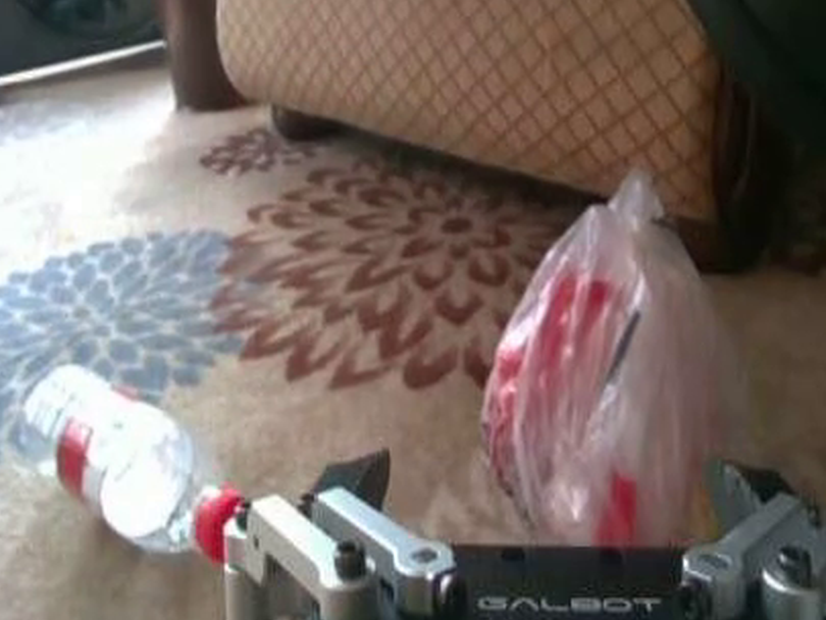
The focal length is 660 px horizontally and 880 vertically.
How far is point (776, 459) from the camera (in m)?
0.448
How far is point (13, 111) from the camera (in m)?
1.346
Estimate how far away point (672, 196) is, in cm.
63.4
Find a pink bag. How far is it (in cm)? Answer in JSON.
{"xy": [598, 368], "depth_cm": 32.6}
